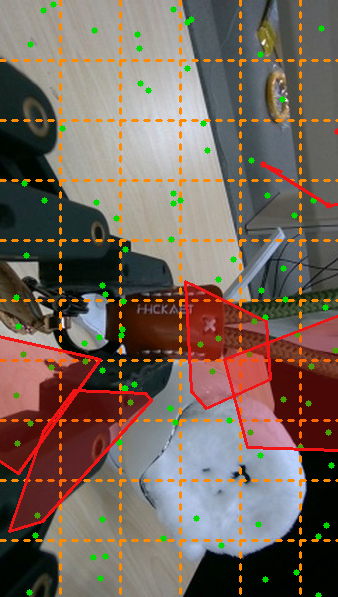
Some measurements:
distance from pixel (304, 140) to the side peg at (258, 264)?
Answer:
Approx. 1.488 meters.
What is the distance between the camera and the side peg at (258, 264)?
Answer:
Approx. 0.177 meters.
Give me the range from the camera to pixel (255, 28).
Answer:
Approx. 1.655 meters.
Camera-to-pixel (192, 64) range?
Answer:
Approx. 0.349 meters.
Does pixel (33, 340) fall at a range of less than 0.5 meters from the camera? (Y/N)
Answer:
Y.
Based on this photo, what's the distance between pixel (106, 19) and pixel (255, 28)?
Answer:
Approx. 1.934 meters.
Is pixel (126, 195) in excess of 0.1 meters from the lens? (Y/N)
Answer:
Y.
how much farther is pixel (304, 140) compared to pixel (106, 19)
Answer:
Approx. 1.106 meters.
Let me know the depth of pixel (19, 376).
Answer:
Approx. 0.235 meters.
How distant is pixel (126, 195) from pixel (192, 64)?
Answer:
Approx. 0.191 meters.
